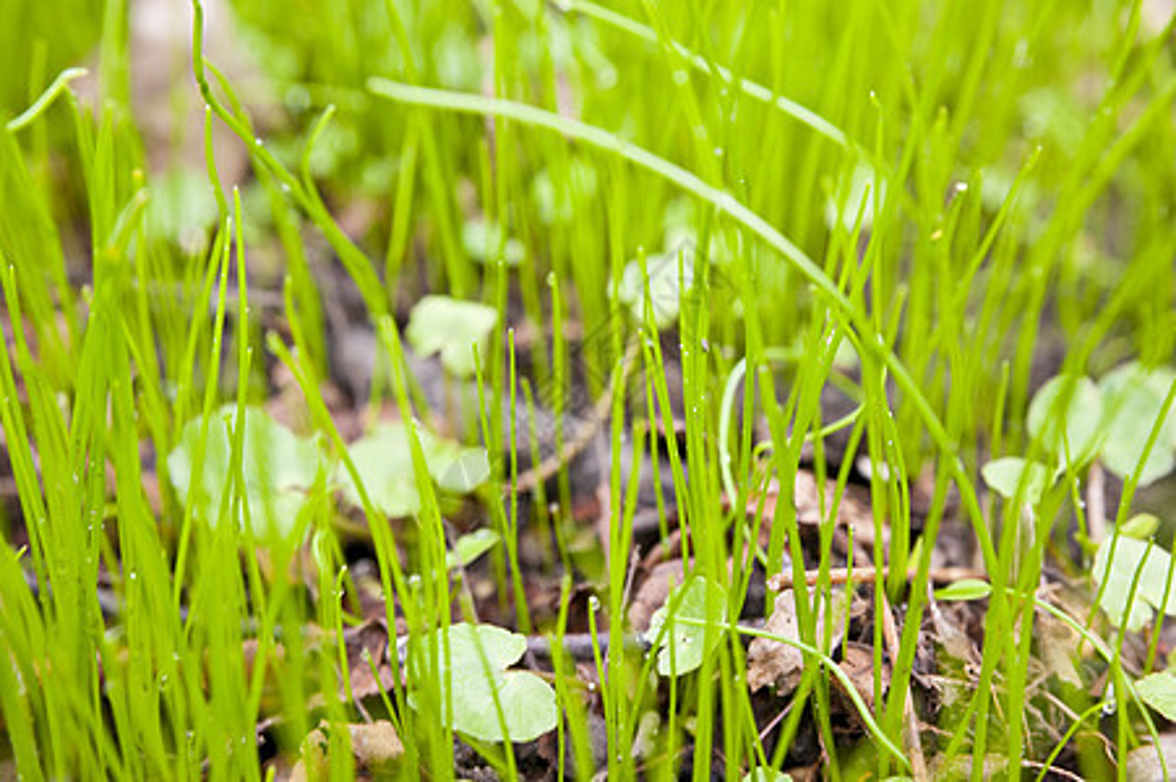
In this photo, of the point at (1132,574) and the point at (1041,102), the more distant one is the point at (1041,102).
From the viewpoint of this photo, the twig at (869,577) is 20.0 cm away.
Relative to the camera, the point at (50,512) sits at a depth of 18.0 cm.
From the lens, the point at (272,115) is about 28.5 cm away.
